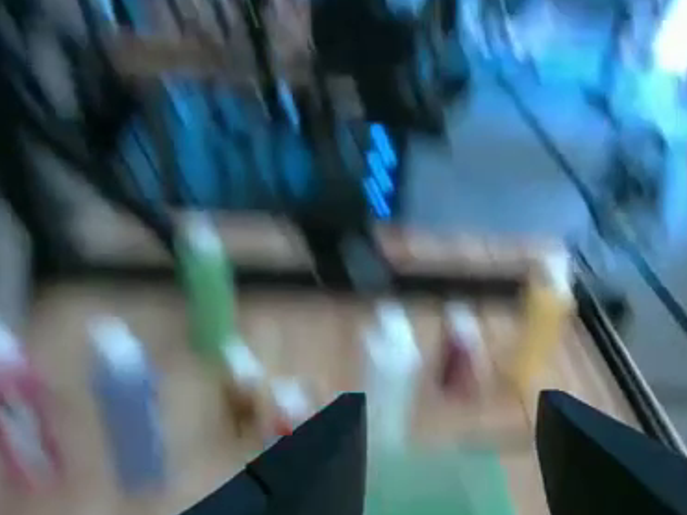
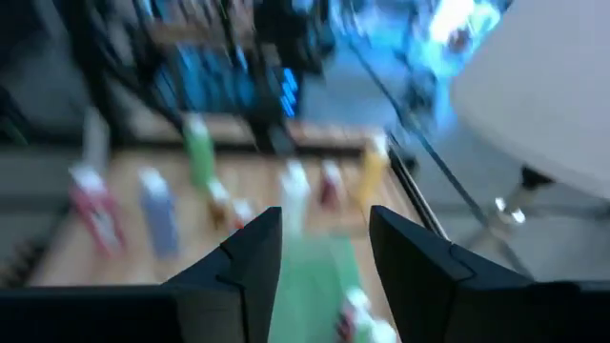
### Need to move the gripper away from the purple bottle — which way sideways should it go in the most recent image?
Right

